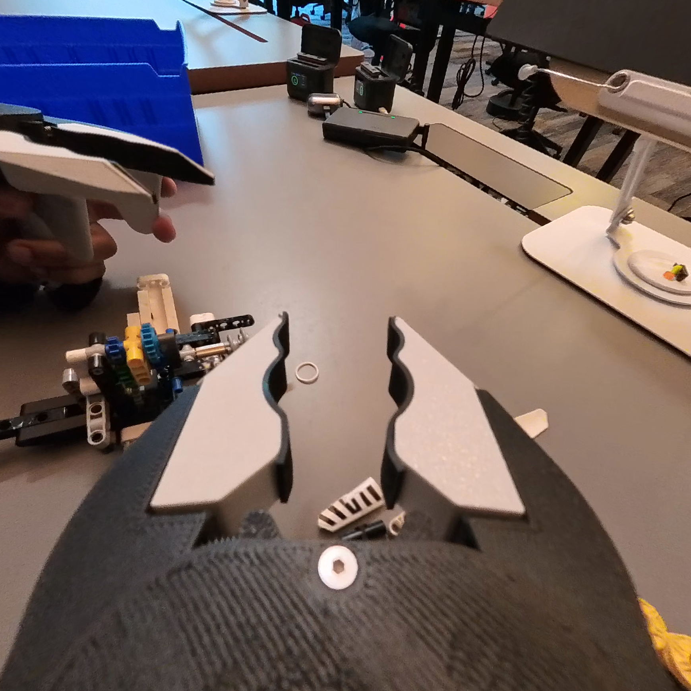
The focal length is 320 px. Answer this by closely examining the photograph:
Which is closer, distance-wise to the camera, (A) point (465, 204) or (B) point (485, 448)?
(B) point (485, 448)

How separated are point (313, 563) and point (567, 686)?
1.37 inches

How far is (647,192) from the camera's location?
2035 mm

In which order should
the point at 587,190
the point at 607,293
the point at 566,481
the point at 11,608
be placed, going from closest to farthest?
the point at 566,481 → the point at 11,608 → the point at 607,293 → the point at 587,190

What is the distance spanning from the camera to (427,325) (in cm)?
26.6

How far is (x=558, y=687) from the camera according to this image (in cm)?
3.9

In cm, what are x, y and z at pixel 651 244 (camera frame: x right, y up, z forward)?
(32.9, 10.8, 35.1)

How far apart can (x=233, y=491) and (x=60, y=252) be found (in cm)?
22.7

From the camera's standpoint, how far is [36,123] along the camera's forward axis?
18.6 centimetres

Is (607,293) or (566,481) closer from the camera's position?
(566,481)

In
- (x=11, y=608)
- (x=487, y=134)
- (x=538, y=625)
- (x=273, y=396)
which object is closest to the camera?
(x=538, y=625)

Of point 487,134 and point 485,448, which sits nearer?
point 485,448

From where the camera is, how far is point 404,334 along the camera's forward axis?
0.118 metres

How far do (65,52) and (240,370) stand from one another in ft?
1.950

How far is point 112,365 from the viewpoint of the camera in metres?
0.164

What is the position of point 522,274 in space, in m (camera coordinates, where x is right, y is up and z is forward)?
(0.172, 0.068, 0.314)

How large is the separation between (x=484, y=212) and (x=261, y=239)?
0.259 m

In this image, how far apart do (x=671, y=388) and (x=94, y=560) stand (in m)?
0.344

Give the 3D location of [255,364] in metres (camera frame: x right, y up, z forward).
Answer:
(-0.028, -0.006, 0.100)

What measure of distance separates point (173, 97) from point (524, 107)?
5.679 feet

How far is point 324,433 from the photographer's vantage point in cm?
20.3

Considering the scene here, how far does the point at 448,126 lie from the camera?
0.537m

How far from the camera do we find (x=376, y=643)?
4.2 cm
